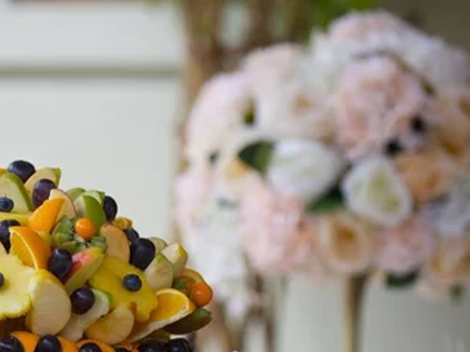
- Pick the nearer of the sliced orange seen at x=164, y=312 and the blurred flower bouquet. Tell me briefly.
- The sliced orange, it seems.
